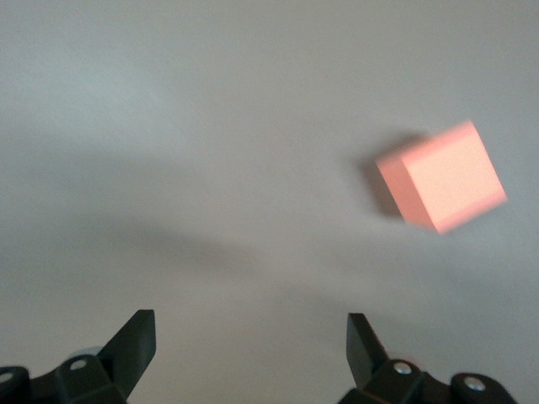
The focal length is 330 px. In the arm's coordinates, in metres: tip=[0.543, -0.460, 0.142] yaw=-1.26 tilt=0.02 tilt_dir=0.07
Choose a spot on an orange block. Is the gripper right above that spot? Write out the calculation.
Orange block: pixel (442, 181)
Where the gripper would land: (260, 261)
Gap right in the picture: about 0.140 m
Gap up in the picture: about 0.073 m
Picture right, in the arm's axes = (cos(yaw), sin(yaw)) = (cos(-1.26), sin(-1.26)) = (0.306, -0.952)
Picture up, in the arm's axes = (-sin(yaw), cos(yaw)) = (0.952, 0.306)
Move = gap right * picture right + gap up * picture up = 0.140 * (0.306, -0.952) + 0.073 * (0.952, 0.306) = (0.112, -0.111) m
Goal = tip + move = (0.543, -0.460) + (0.112, -0.111) = (0.655, -0.571) m
Length of the move = sqrt(0.112^2 + (-0.111)^2) = 0.158 m
Lined up (within 0.02 m)? 0.158 >= 0.02, so no
